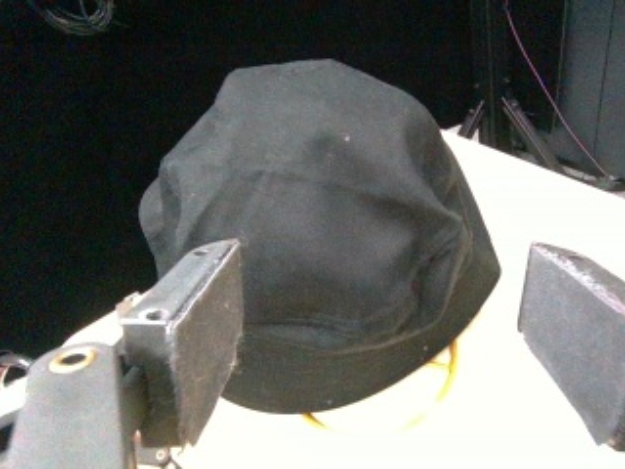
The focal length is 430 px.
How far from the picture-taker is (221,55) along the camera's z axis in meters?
1.068

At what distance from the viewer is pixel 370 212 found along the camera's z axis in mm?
216

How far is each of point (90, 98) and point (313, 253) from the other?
3.211ft

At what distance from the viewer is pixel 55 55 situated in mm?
919

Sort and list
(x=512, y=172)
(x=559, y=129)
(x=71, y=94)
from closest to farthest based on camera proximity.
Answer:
1. (x=512, y=172)
2. (x=71, y=94)
3. (x=559, y=129)

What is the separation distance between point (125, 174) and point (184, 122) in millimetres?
200

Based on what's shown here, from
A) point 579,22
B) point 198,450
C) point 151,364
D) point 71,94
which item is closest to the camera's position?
point 151,364

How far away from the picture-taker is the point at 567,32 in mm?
1143

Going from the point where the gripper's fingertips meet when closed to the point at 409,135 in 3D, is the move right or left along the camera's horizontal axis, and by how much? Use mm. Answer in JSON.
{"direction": "right", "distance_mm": 36}

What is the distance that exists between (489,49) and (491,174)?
0.942 m

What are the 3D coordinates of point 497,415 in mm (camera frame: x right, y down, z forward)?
(139, 136, 310)

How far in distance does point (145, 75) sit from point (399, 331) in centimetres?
99.2

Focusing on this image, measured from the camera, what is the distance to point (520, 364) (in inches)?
13.04

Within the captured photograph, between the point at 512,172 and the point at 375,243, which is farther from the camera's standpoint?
the point at 512,172

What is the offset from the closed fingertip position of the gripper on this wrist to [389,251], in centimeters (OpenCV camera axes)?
(2.5, 0.2, 10.8)

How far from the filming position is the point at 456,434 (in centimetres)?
31.0

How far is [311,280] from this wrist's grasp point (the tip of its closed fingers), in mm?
104

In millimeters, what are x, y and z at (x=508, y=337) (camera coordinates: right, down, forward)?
(168, 88, 352)

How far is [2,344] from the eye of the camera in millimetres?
1184

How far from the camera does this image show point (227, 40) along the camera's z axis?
1.056m

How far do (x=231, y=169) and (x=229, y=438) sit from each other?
0.264m

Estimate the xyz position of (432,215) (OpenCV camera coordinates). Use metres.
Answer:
(0.063, -0.010, 0.219)

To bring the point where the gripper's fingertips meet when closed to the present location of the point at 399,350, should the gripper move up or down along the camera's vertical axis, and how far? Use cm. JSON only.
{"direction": "down", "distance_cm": 8.0}

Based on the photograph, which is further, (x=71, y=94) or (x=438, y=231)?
(x=71, y=94)

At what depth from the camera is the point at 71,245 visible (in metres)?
1.129

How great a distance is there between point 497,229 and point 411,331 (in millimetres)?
258
